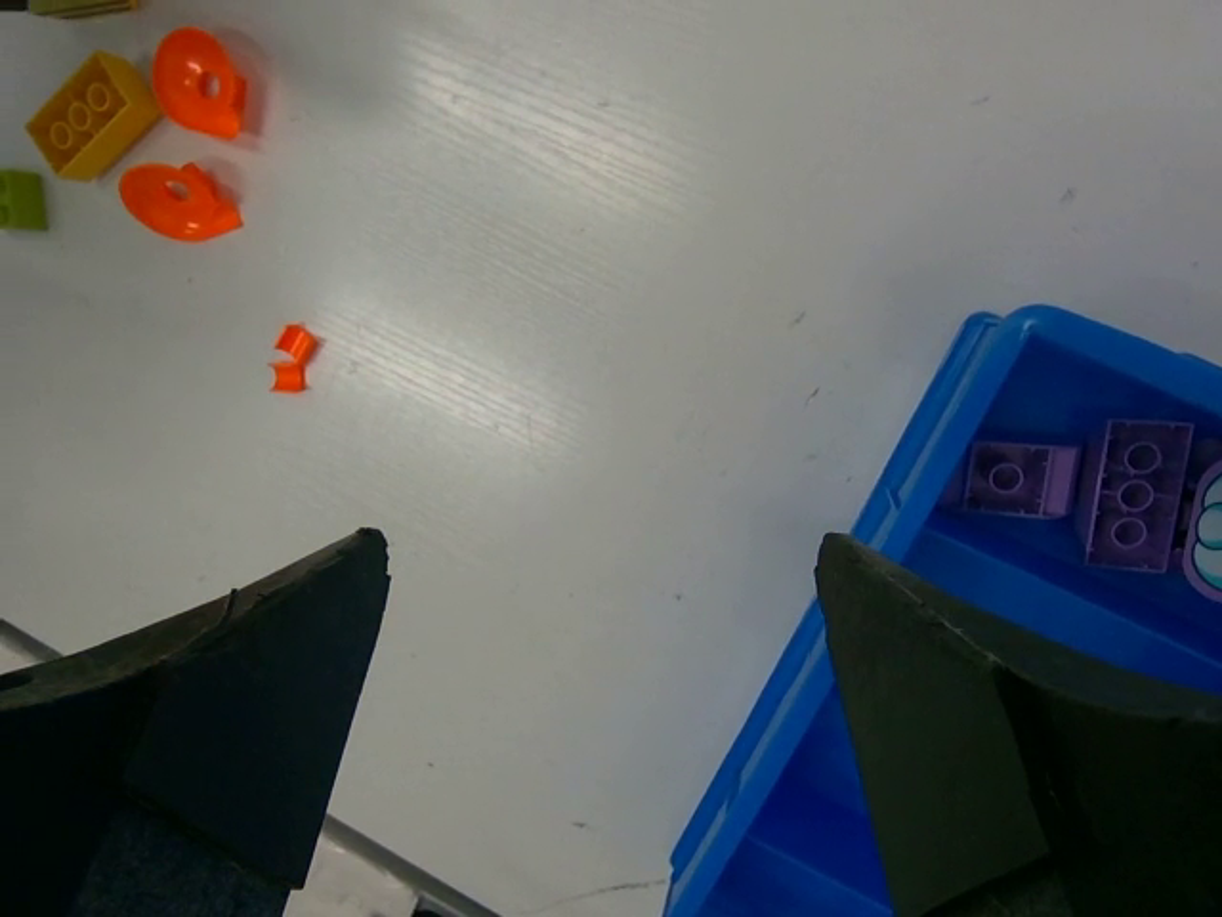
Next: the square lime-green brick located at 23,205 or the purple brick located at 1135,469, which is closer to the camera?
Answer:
purple brick
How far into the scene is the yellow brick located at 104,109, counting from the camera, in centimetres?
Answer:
37.9
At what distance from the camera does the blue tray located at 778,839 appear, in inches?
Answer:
13.5
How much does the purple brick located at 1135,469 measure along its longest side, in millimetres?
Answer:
63
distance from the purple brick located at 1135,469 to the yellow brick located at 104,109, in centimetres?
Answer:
51.4
